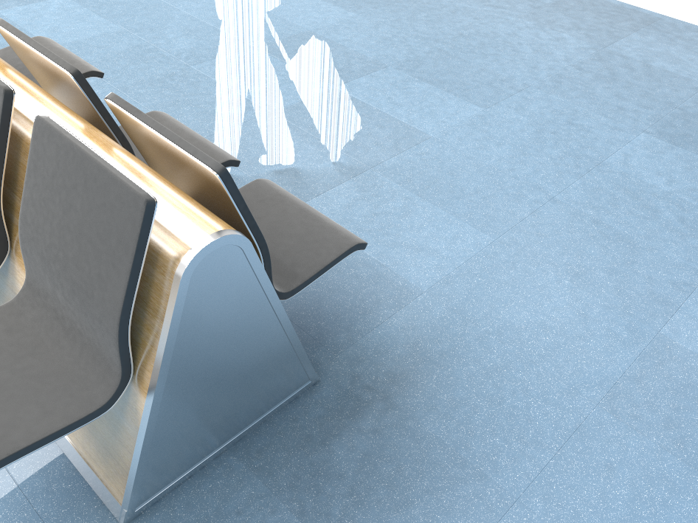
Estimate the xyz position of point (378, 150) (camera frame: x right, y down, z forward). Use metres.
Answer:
(0.15, -0.56, 3.33)

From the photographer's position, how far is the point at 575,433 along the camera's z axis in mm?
2082

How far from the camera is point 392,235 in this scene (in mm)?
2801

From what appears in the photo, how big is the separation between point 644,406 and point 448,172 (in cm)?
147

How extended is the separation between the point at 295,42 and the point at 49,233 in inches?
120

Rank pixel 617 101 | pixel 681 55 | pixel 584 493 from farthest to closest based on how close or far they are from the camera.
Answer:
pixel 681 55, pixel 617 101, pixel 584 493

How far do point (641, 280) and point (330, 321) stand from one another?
1310mm

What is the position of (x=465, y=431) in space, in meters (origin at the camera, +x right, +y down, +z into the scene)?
(0.37, 0.53, 2.06)

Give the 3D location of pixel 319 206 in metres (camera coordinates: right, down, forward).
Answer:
(-0.13, -0.24, 2.92)

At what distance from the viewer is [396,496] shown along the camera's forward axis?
1872 mm

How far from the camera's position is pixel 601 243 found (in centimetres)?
286

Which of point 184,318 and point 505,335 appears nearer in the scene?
point 184,318

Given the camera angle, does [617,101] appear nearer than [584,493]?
No

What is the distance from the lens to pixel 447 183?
314cm

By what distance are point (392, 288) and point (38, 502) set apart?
54.3 inches

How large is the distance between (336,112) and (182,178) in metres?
1.43

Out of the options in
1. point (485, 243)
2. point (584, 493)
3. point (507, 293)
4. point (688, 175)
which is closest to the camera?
point (584, 493)

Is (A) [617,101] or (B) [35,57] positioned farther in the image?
(A) [617,101]

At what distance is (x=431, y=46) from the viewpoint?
14.5 feet

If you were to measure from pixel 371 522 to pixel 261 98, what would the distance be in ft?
6.08

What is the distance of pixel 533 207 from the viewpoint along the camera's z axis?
304 cm

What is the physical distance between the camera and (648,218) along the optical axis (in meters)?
3.03

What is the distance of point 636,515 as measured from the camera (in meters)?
1.88
